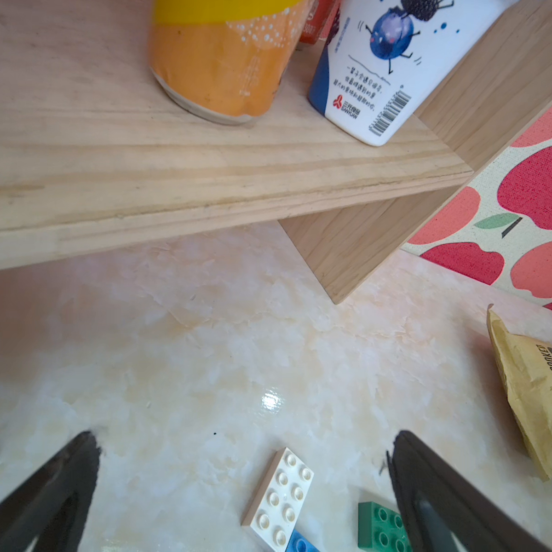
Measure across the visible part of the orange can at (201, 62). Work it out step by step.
Real size ≈ 6.2 cm
Opposite edges: (149, 62), (288, 62)
Apparent size = 288 - 149 = 139 px
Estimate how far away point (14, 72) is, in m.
0.12
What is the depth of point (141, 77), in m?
0.15
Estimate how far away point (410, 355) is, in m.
0.43
